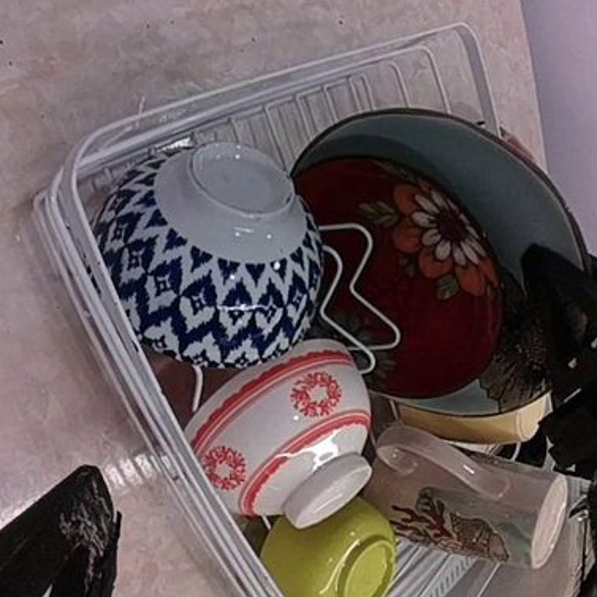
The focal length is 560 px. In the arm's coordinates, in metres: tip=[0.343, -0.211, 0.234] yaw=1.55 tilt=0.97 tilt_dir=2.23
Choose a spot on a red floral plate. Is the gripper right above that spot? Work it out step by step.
Red floral plate: at (412, 269)
Going straight down, the gripper lands at: (11, 357)
Error right in the image ≈ 0.182 m
Error up in the image ≈ 0.043 m
Image right, in the arm's axes = (cos(yaw), sin(yaw)) = (cos(1.55), sin(1.55)) = (0.021, 1.000)
Image up, in the arm's axes = (-sin(yaw), cos(yaw)) = (-1.000, 0.021)
Move = error right * image right + error up * image up = 0.182 * (0.021, 1.000) + 0.043 * (-1.000, 0.021) = (-0.039, 0.183) m
Target = tip + move = (0.343, -0.211) + (-0.039, 0.183) = (0.304, -0.028) m
Length of the move = sqrt((-0.039)^2 + 0.183^2) = 0.187 m
Lined up (within 0.02 m)? 0.187 >= 0.02, so no
